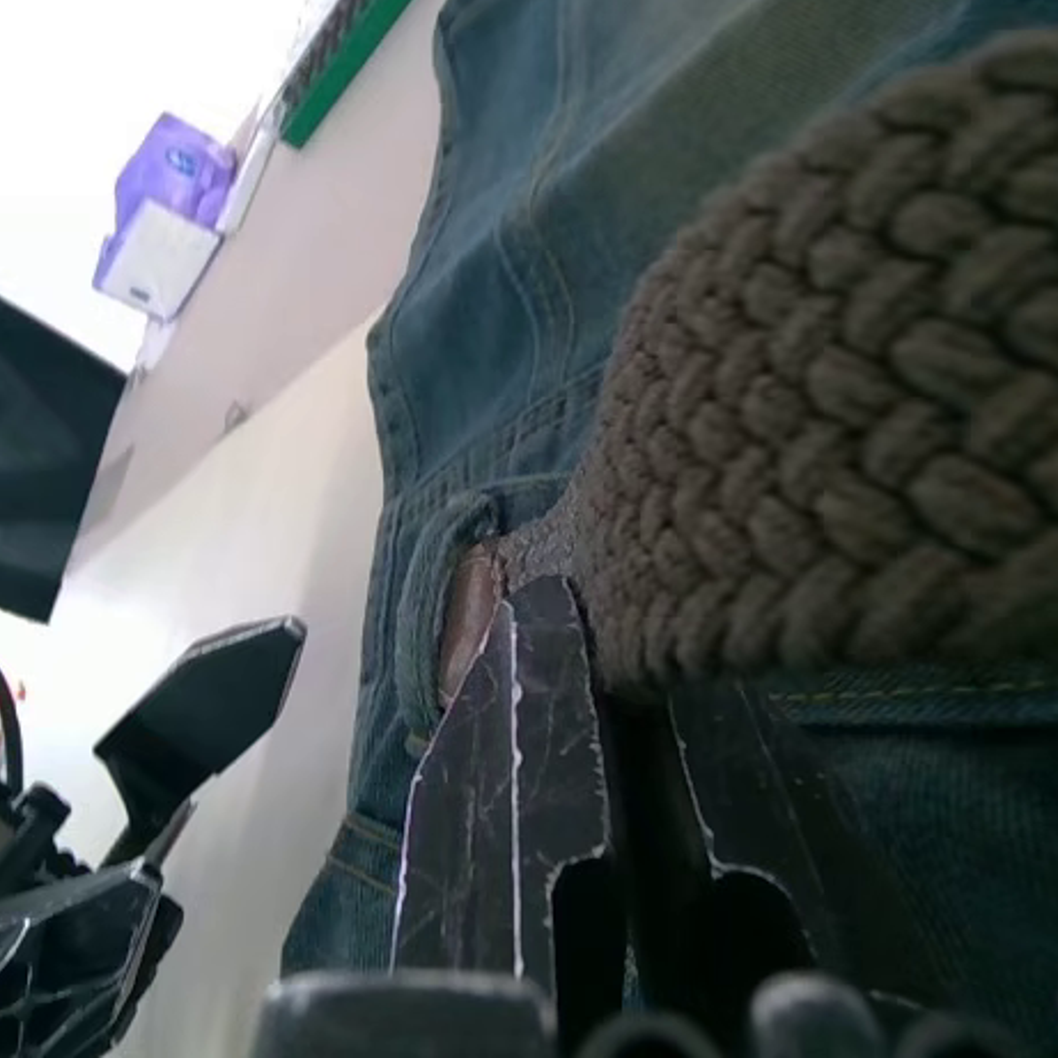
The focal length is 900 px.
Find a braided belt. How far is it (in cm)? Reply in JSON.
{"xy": [898, 416], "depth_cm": 6.0}
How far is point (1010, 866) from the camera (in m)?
0.10
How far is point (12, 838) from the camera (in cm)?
19.6
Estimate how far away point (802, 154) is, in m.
0.06
